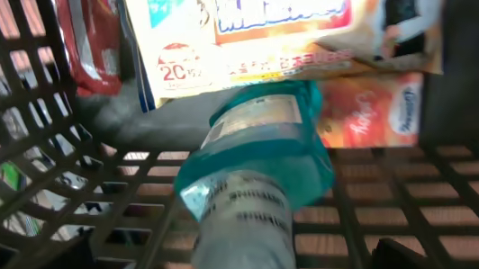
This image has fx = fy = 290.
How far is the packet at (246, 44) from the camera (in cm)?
19.1
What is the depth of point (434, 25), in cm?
17.5
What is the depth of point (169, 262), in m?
0.153
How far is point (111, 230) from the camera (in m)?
0.177
